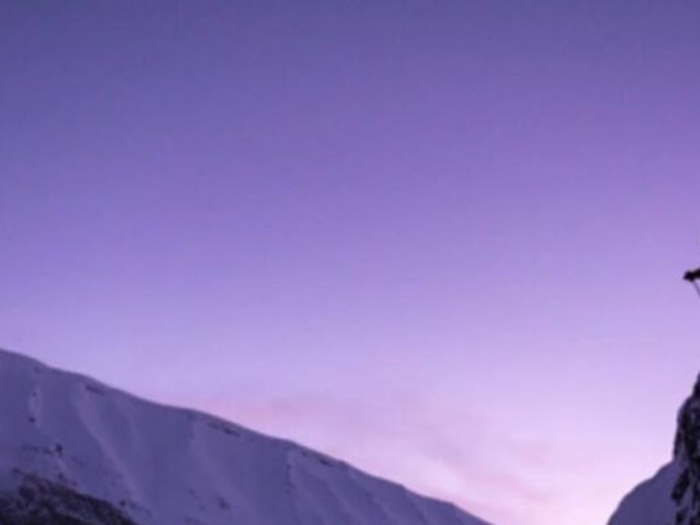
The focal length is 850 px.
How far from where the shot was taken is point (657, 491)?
14.4 meters

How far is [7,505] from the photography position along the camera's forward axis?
3698 centimetres

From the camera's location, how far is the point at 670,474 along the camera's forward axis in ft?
46.3

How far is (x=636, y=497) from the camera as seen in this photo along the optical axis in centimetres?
1503

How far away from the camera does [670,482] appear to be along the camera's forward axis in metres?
13.8

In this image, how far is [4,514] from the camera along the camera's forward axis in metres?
36.3

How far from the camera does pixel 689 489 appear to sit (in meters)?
12.6

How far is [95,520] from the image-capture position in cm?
4000

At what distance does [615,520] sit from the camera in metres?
14.9
